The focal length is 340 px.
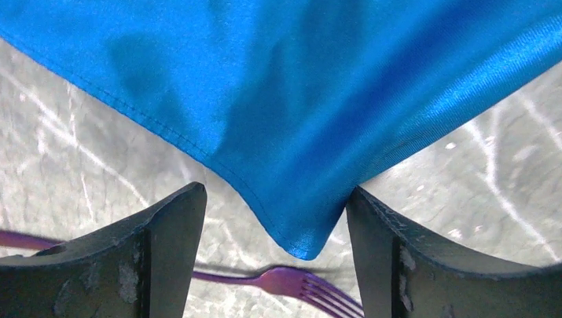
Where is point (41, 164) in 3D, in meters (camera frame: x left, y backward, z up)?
(0.114, -0.163, -0.003)

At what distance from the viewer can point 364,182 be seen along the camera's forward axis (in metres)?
0.148

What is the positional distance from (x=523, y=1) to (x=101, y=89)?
153 mm

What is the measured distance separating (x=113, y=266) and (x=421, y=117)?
0.357 feet

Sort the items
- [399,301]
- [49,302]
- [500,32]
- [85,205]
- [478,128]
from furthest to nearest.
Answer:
[85,205], [478,128], [500,32], [399,301], [49,302]

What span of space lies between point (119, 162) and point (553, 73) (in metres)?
0.178

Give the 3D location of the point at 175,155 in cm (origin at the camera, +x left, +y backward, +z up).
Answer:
(4.7, -15.1, 0.1)

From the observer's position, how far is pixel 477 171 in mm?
139

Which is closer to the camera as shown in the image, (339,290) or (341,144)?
(341,144)

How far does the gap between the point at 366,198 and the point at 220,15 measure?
0.270ft

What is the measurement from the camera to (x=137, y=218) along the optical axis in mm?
102

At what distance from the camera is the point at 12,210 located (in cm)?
18.2

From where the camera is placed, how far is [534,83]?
117 millimetres

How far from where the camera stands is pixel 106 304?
0.234 feet

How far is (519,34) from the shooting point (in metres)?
0.108

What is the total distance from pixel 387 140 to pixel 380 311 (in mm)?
62

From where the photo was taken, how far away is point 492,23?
0.108 meters

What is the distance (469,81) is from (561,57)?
30 mm

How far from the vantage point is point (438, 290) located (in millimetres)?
59

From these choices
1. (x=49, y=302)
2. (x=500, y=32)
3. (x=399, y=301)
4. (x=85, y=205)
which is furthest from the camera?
(x=85, y=205)

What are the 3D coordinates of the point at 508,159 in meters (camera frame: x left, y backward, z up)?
(-0.093, -0.135, 0.000)
